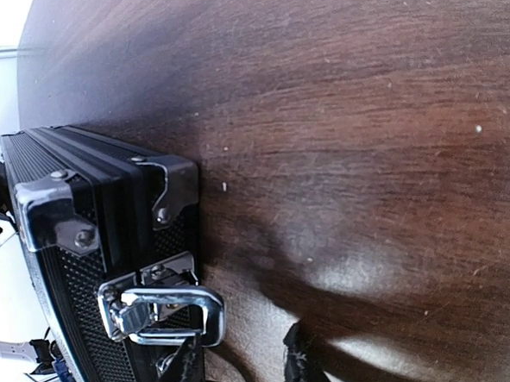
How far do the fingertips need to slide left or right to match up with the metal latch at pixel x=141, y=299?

Left by 33 mm

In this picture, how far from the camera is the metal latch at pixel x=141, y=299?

88 mm

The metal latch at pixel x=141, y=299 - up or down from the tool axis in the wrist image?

Up

